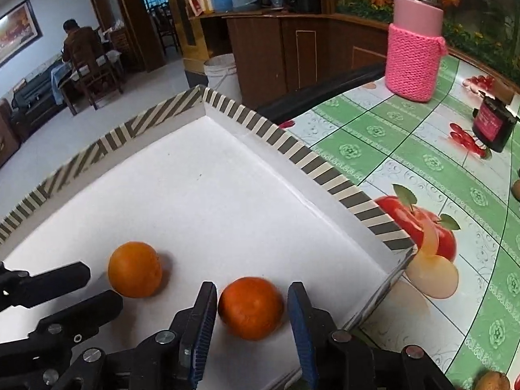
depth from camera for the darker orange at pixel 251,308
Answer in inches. 4.4
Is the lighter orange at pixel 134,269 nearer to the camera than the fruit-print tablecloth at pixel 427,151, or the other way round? lighter orange
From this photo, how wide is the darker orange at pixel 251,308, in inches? 1.2
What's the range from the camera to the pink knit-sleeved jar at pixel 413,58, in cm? 20.3
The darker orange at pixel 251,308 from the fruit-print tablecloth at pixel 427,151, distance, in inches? 9.0
